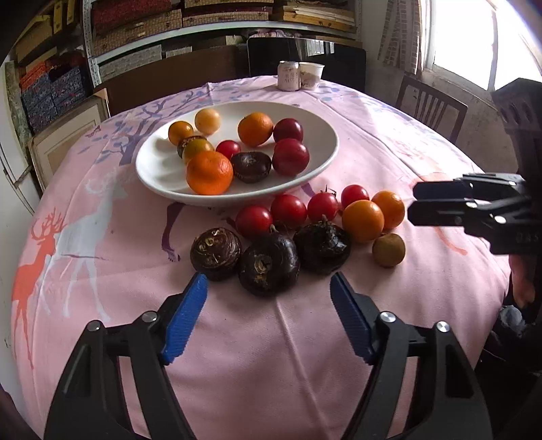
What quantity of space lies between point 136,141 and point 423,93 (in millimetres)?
1108

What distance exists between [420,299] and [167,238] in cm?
22.6

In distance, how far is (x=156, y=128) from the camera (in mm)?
350

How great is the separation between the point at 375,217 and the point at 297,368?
120mm

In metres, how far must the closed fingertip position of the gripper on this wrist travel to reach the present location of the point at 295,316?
0.034

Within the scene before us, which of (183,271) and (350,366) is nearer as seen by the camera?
(350,366)

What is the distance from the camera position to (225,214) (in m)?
0.194

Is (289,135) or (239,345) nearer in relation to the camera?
(239,345)

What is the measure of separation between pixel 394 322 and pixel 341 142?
0.942 ft

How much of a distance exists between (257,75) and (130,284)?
1281 millimetres

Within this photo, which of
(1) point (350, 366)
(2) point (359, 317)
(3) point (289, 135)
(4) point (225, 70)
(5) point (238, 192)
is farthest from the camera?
(4) point (225, 70)

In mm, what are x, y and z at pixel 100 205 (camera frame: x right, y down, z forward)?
(-216, -23, 204)

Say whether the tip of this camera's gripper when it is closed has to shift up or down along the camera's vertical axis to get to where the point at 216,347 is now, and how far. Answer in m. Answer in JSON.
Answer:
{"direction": "down", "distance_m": 0.046}

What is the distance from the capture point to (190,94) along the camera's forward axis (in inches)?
19.71

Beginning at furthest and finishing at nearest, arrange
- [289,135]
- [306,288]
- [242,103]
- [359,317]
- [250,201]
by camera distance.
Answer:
1. [242,103]
2. [289,135]
3. [250,201]
4. [306,288]
5. [359,317]

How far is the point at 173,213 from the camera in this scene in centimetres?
19.6

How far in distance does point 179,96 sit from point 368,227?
2.065 ft

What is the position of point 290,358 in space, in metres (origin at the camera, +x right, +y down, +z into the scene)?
(0.014, 0.085, 0.111)

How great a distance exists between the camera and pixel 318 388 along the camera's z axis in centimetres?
9.4

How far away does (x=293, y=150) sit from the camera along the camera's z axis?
0.644 feet

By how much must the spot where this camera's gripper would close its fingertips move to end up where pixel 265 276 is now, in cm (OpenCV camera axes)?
(-0.2, 0.0, 0.3)

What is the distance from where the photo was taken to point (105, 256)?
0.158 m

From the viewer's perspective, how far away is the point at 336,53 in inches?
41.25

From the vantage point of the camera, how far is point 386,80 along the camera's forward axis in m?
1.125

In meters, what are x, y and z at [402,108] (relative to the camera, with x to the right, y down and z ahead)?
(0.650, -0.556, 0.741)

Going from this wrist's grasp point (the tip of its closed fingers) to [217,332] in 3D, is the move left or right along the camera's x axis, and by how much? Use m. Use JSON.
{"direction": "left", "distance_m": 0.033}

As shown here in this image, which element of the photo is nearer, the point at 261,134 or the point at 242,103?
the point at 261,134
